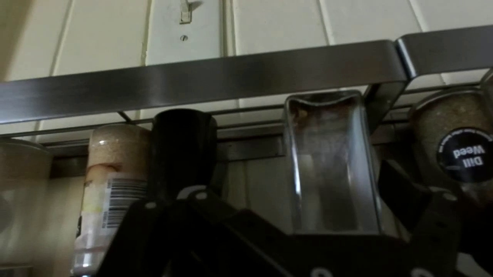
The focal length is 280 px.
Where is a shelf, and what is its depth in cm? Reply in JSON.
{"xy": [200, 84], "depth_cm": 14.1}
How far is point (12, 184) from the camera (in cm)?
17.8
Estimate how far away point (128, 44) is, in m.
0.26
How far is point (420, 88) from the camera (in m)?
0.18
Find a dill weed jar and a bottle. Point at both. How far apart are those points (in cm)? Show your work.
Dill weed jar: pixel (458, 123), depth ≈ 16.7 cm
Bottle: pixel (331, 165), depth ≈ 15.1 cm
Offset across the image ≈ 8.3 cm
Depth offset = 16.7 - 15.1 = 1.6 cm
Straight-line distance = √(offset across the image² + depth offset²) = √(8.3² + 1.6²) = 8.5 cm
